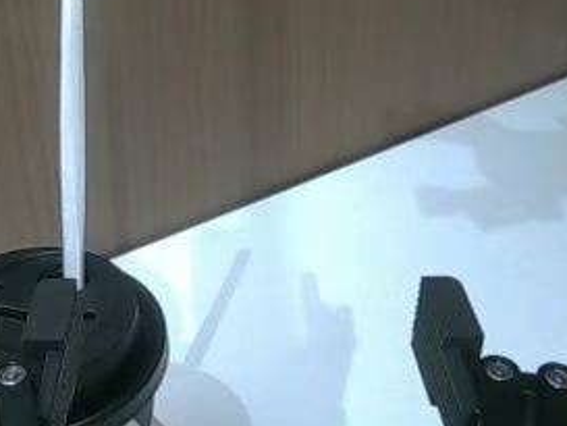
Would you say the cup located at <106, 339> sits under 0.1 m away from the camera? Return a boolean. False
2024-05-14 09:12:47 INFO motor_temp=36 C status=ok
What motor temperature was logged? 36 C
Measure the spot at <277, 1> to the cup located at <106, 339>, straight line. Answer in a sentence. The distance from the spot at <277, 1> to the cup located at <106, 339> is 0.263 m.
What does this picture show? A gripper's black fingers are over a white surface beside a brown wood-grain area, with a round black lid and a pale straw at the left.
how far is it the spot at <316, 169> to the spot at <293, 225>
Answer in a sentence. A straight line from the spot at <316, 169> to the spot at <293, 225> would be 0.064 m long.
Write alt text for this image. A black-lidded container with a pale straw sits near black gripper fingers, with soft shadows on a white surface.
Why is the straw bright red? It isn't red; it's whitish.
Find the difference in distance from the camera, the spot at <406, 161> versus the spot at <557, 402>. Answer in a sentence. The range offset of the spot at <406, 161> beyond the spot at <557, 402> is 0.418 m.
